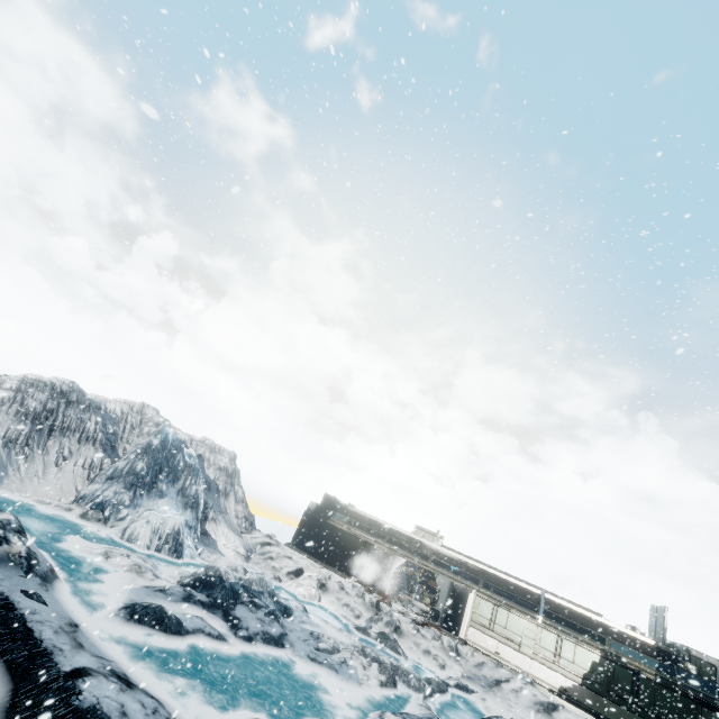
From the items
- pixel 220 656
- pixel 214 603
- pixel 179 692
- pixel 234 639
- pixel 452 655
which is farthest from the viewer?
pixel 452 655

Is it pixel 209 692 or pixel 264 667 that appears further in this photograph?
pixel 264 667

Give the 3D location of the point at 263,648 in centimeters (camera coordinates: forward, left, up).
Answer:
(1207, 323, -971)

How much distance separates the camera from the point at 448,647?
19922 millimetres

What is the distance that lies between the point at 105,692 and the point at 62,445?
56.3 ft

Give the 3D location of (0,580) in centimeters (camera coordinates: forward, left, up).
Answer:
(866, 865, -532)

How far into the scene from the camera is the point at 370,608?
21.6 metres

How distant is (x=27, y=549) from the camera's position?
1023 cm

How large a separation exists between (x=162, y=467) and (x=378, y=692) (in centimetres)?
1680

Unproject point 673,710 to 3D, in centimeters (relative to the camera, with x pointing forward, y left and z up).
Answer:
(1812, -1583, -1770)

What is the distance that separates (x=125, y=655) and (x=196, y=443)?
21.1m

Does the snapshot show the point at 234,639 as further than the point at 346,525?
No

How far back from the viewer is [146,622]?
10.1 metres

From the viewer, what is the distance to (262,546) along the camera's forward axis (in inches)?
985

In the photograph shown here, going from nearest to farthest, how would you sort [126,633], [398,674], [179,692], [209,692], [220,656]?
[179,692] < [209,692] < [126,633] < [220,656] < [398,674]

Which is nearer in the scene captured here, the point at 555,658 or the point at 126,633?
the point at 126,633

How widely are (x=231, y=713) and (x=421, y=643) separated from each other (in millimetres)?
14799

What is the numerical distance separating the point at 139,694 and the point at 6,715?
2.11 meters

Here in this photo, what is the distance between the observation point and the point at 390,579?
993 inches

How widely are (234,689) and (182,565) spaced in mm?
8893

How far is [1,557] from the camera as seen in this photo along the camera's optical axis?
9.36m

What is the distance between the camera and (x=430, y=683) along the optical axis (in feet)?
51.2

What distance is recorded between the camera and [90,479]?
19.7 meters
